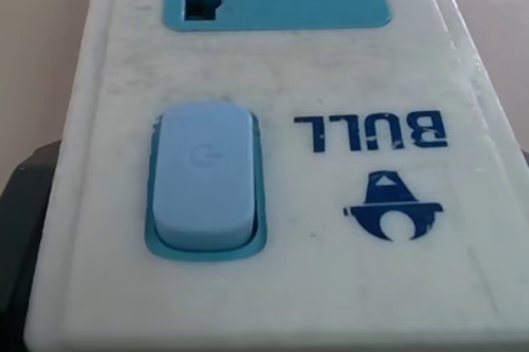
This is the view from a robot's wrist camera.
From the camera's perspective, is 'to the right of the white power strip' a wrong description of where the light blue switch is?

Yes

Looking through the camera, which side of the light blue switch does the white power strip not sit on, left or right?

Left

